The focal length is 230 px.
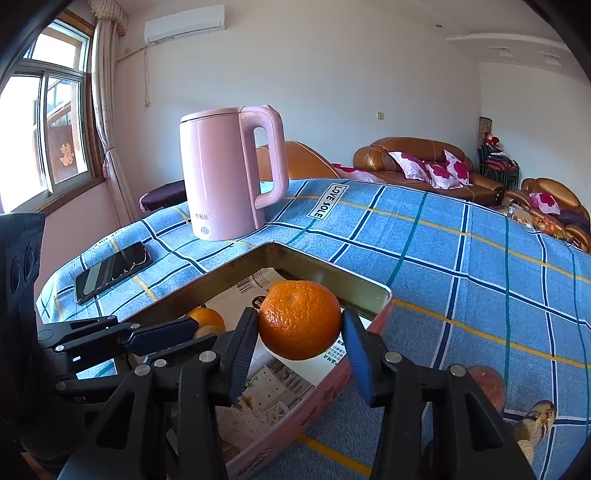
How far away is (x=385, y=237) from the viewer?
302 millimetres

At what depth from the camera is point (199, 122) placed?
10.68 inches

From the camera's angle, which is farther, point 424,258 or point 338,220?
point 338,220

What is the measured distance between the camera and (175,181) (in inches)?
72.33

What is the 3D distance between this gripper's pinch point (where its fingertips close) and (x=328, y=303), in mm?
24

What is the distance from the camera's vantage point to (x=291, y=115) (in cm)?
196.0

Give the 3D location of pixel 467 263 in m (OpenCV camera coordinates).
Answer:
(0.217, 0.012, 0.232)

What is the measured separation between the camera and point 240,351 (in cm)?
8.4

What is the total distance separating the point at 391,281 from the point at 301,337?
0.17 m

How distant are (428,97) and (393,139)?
1.05 m

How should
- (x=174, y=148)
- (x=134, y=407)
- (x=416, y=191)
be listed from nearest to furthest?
1. (x=134, y=407)
2. (x=416, y=191)
3. (x=174, y=148)

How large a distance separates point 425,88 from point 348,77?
1248 mm

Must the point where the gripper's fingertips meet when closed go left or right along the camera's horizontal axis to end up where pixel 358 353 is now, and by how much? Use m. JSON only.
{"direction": "right", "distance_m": 0.024}

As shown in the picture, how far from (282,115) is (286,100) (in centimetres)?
16.4

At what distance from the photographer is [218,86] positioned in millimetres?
1610

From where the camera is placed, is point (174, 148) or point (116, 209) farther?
point (174, 148)

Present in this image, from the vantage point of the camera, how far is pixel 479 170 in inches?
106.07

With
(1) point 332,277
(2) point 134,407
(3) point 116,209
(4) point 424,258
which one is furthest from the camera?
(3) point 116,209

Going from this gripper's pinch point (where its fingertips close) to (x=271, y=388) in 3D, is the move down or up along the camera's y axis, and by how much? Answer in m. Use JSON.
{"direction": "down", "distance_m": 0.064}

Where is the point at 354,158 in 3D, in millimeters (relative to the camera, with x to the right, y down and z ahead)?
(624, -1073, 2332)

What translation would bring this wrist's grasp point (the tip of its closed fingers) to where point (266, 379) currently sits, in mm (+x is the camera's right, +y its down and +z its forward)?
(-25, 60, 25)

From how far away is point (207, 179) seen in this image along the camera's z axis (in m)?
0.32

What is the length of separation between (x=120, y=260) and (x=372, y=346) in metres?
0.39

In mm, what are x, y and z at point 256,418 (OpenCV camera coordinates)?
(-29, 114, 126)

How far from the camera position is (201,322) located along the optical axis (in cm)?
16.9

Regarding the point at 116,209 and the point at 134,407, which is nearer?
the point at 134,407

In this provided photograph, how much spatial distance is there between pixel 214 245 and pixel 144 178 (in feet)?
6.93
